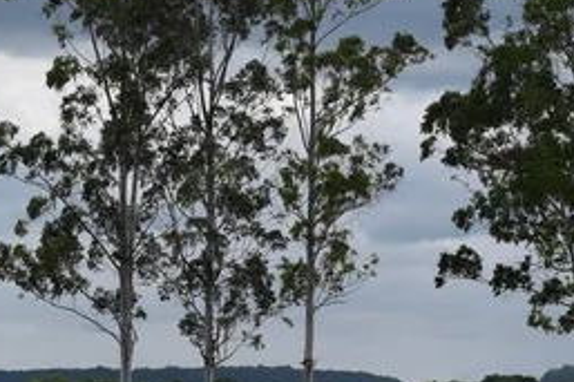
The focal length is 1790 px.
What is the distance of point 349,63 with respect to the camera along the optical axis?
5481 centimetres

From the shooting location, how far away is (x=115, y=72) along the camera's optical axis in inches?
2261

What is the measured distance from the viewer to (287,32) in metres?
55.6

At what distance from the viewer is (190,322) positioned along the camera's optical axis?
186 feet

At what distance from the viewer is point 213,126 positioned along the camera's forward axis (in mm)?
57073

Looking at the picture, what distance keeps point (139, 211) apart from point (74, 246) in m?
2.34

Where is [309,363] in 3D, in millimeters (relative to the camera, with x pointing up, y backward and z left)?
(-5217, -54529, -680)

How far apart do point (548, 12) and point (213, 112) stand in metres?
11.5

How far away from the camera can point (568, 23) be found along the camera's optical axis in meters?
52.8

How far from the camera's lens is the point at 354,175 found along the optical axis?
54.6 m

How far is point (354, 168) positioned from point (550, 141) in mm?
6129

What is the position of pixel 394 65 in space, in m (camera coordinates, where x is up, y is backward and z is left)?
(3.89, -55.44, -3.33)

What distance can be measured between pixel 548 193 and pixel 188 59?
42.1 ft

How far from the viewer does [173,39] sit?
188ft

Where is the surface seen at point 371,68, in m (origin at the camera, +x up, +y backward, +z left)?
(3.78, -54.90, -2.61)

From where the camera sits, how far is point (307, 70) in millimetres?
55212

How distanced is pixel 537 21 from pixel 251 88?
9.57 m

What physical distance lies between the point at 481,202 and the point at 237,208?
25.2 feet
